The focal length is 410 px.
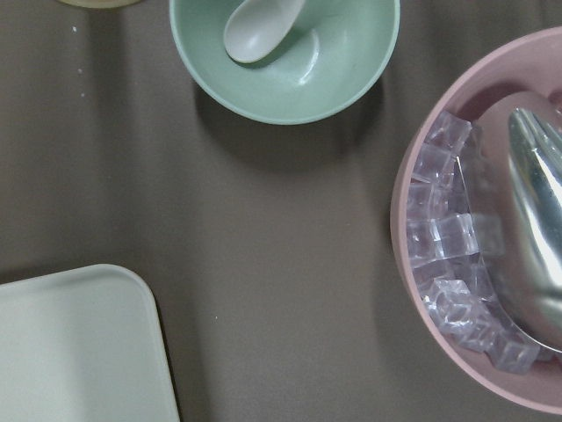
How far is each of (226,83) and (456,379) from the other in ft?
0.890

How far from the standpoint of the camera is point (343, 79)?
0.891 ft

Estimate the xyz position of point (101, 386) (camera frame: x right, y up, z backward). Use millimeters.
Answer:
(-129, -126, -289)

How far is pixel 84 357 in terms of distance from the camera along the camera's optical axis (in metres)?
0.288

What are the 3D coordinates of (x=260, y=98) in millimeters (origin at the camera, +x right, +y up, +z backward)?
(-15, 76, -278)

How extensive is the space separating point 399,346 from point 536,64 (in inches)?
8.08

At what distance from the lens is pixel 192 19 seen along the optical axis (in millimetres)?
257

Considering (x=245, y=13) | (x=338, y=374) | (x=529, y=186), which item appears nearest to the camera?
(x=529, y=186)

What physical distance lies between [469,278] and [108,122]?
0.261 m

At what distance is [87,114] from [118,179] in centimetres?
5.1

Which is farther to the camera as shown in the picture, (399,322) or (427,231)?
(399,322)

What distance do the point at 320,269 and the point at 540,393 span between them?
148 millimetres

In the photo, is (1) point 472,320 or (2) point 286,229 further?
(2) point 286,229

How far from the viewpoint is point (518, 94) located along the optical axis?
0.235 metres

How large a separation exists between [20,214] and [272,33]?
21.7cm

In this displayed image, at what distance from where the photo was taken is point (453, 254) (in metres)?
0.243

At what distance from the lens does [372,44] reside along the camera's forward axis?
260 mm

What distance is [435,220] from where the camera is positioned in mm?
246

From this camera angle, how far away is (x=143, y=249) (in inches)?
11.45

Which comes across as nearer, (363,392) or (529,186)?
(529,186)

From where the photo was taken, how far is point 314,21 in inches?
11.27

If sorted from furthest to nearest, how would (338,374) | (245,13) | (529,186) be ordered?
(338,374), (245,13), (529,186)

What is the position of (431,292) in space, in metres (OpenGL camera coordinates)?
(0.087, -0.048, -0.237)
